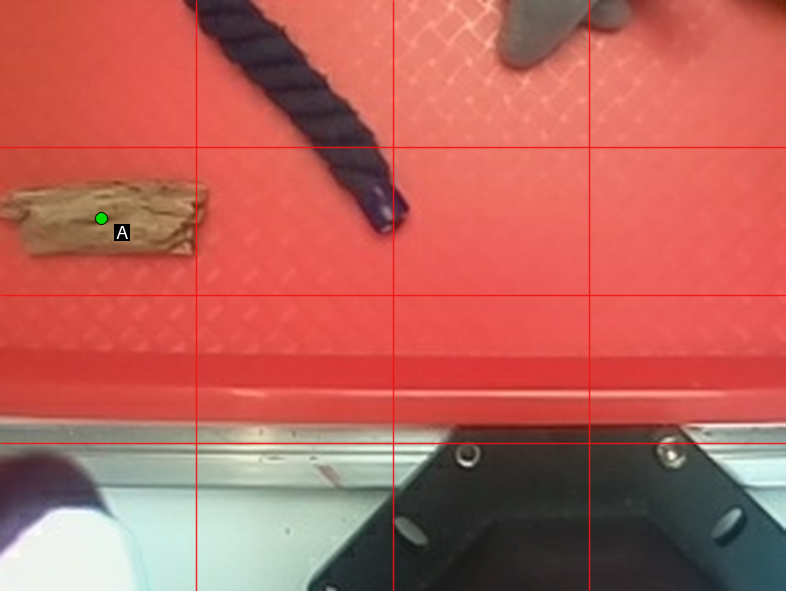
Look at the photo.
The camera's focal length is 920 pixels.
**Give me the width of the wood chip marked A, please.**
2.1cm

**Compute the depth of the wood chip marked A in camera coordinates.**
26.4cm

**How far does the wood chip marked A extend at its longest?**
6.1cm

